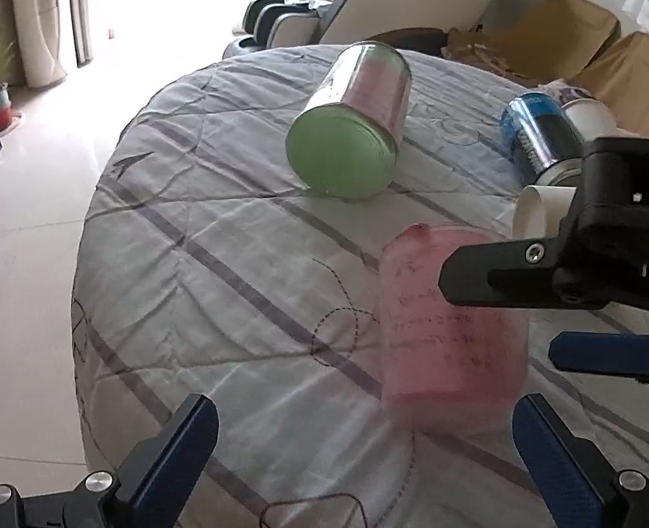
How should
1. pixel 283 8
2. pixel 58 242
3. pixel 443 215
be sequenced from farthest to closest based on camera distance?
pixel 283 8
pixel 58 242
pixel 443 215

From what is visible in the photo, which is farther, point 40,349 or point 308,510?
point 40,349

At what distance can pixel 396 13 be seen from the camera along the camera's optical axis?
148.5 centimetres

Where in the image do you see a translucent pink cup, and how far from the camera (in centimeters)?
[446, 328], 13.5 centimeters

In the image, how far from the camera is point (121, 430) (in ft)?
0.477

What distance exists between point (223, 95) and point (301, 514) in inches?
12.38

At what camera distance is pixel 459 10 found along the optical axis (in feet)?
5.295

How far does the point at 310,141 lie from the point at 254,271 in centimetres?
8.2

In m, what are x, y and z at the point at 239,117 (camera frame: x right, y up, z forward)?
(-0.068, 0.114, 0.293)

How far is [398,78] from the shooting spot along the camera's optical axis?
10.10 inches

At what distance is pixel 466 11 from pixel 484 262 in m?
2.107

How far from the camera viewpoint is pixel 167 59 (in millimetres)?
2047

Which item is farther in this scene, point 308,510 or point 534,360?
point 534,360

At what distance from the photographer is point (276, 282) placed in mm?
196

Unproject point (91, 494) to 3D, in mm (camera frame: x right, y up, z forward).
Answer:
(-51, -47, 64)

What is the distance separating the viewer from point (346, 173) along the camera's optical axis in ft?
0.762

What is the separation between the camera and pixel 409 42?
1.639m

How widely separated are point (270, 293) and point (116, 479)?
12.7 centimetres

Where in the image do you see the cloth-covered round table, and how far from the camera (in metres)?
(216, 276), 0.193 metres
